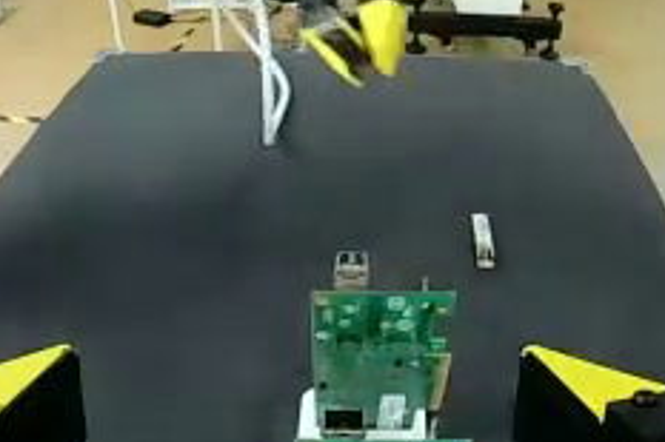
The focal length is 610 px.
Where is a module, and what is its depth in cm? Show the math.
Pixel: (381, 343)
Opposite edges: (312, 362), (449, 362)
Span in pixels = 449 - 312 = 137 px
Actual span ~ 6.8 cm
Distance from the camera = focal length * actual span / span in pixels = 610 * 6.8 / 137 = 30.3 cm
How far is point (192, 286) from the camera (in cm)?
46.0
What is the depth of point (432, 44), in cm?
255.2
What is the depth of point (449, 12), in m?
2.44
